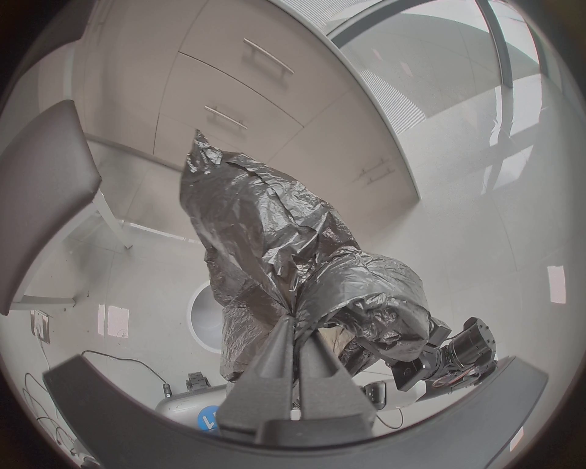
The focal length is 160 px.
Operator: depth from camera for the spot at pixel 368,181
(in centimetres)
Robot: Close to 71 centimetres.
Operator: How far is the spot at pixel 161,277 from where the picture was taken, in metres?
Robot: Roughly 0.50 metres.
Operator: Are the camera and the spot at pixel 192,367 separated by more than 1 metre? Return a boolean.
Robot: False
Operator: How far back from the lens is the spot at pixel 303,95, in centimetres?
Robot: Somewhere near 36 centimetres.
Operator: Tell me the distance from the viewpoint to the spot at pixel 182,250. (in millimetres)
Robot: Somewhere near 592 millimetres.
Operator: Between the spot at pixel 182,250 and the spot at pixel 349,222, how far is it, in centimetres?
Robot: My estimate is 103 centimetres.
